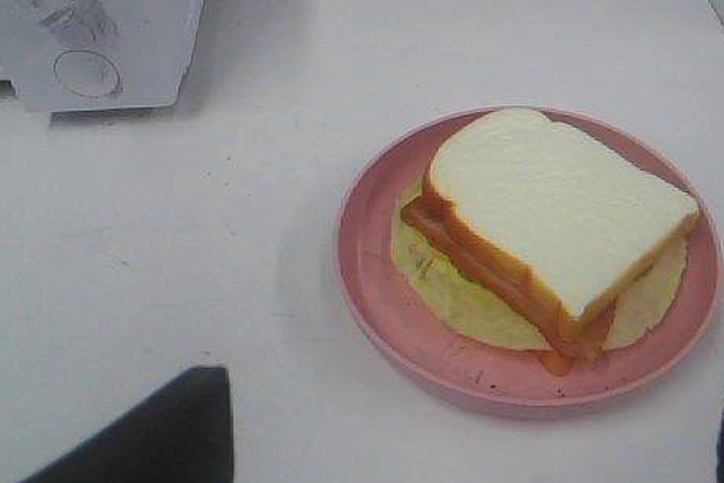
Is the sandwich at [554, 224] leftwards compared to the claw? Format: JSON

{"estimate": false}

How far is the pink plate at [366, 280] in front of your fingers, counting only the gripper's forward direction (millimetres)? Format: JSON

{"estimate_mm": 289}

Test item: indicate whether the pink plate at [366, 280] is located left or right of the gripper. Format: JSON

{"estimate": "left"}

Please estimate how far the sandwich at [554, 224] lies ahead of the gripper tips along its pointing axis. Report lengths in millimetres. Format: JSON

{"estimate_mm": 273}

